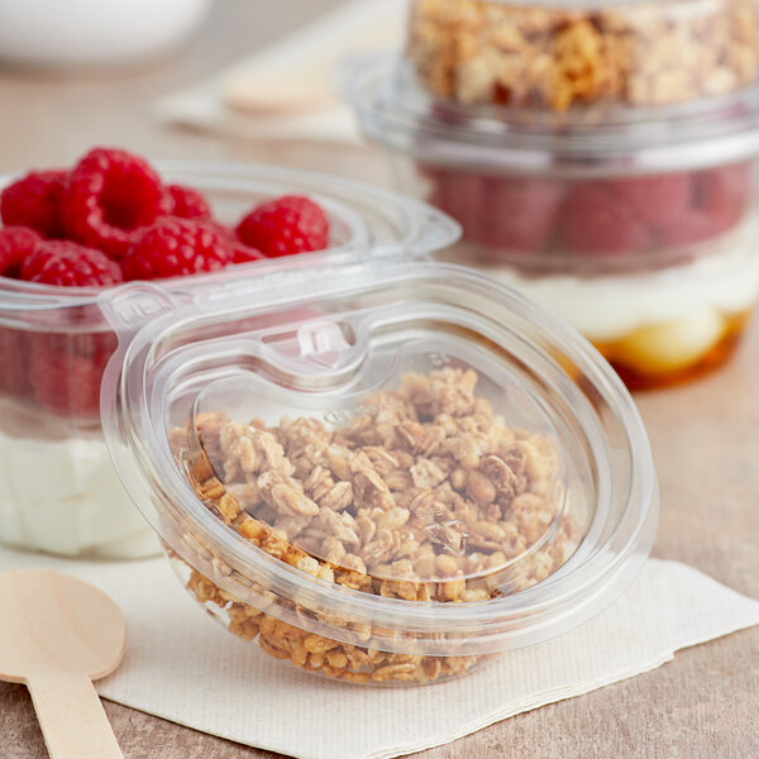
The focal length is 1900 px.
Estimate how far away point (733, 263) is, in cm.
45.5
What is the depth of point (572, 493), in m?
0.355
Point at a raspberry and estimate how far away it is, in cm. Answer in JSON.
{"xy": [111, 200], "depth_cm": 39.9}
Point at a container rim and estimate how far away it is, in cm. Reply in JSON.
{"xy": [363, 606], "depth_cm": 32.2}
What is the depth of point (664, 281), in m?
0.446
